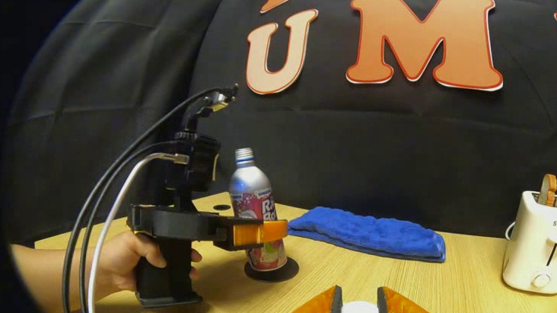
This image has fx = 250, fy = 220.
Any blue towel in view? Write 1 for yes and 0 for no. 1
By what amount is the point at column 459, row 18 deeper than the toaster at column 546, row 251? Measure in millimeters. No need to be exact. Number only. 217
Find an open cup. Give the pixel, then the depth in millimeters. not in the image
